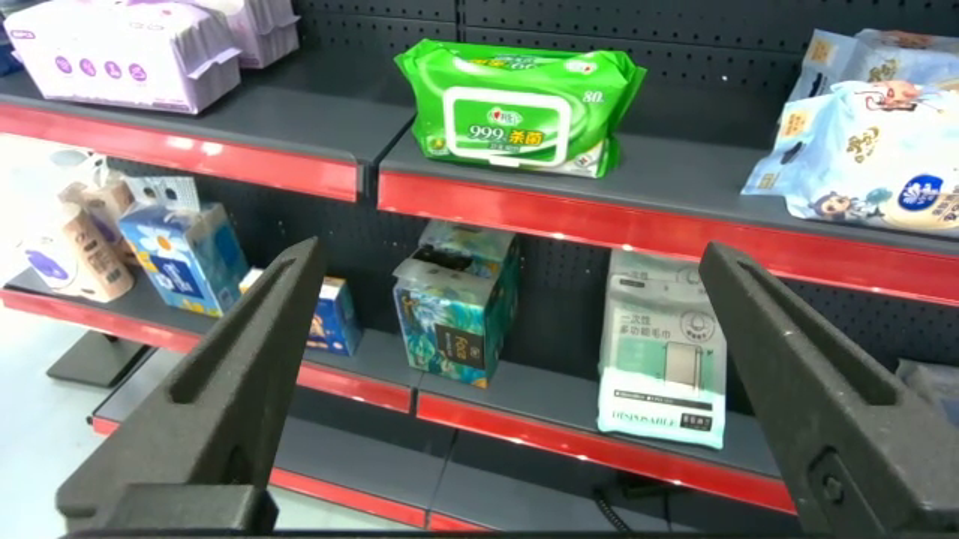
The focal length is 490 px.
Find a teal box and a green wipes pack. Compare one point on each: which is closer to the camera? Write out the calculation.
Teal box: at (182, 240), depth ≈ 71.7 cm
Green wipes pack: at (520, 107), depth ≈ 42.9 cm
Depths: 42.9 < 71.7
Closer to the camera: green wipes pack
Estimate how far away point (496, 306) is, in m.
0.686
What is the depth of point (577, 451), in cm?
70.8
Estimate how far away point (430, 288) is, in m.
0.643
